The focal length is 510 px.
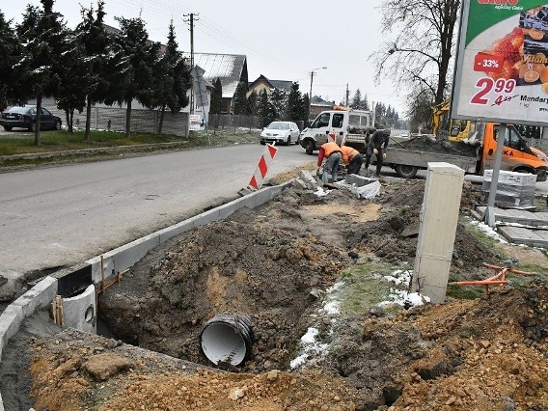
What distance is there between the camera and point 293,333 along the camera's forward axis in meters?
5.26

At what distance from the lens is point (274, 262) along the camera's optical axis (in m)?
6.86

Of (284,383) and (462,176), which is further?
(462,176)

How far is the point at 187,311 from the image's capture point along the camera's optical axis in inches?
236

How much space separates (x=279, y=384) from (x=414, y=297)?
2.29m

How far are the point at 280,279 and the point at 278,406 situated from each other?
3.13 m

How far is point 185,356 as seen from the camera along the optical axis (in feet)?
17.4

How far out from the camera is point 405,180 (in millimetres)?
16244

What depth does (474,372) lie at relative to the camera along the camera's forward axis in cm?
349

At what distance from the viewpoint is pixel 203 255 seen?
660 cm

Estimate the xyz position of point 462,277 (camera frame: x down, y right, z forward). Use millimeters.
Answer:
(878, 2304, 6308)

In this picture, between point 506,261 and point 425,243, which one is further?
point 506,261

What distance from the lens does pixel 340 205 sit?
39.3ft

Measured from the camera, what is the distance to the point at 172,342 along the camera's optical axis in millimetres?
5611

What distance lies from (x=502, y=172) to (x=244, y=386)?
10.3 metres

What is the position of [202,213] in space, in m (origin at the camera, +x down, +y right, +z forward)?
(0.15, -1.36, 9.69)

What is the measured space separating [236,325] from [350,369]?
1.34 metres

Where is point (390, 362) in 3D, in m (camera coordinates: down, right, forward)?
(1.17, 0.87, 3.86)

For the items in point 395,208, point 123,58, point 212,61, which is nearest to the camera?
point 395,208

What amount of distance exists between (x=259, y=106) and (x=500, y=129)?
56.7 metres

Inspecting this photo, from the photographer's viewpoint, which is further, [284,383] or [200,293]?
[200,293]

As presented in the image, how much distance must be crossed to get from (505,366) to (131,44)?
26261 mm

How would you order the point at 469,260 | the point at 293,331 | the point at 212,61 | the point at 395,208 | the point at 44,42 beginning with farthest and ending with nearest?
the point at 212,61 > the point at 44,42 > the point at 395,208 > the point at 469,260 > the point at 293,331
